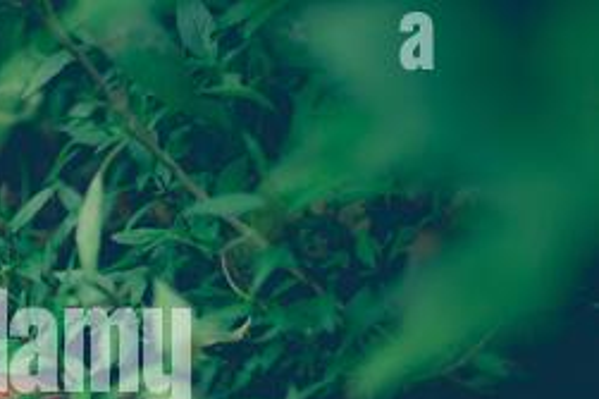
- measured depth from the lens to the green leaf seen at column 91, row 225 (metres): 0.909
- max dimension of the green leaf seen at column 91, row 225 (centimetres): 4.7
